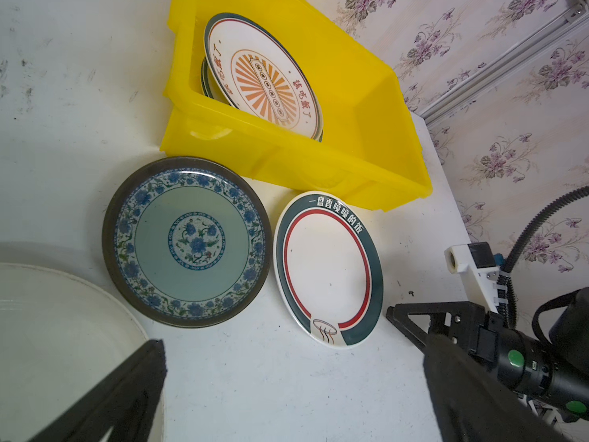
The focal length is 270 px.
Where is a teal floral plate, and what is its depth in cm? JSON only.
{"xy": [187, 235], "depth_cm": 25.2}
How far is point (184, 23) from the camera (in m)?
0.222
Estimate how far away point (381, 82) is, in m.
0.495
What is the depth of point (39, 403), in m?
0.164
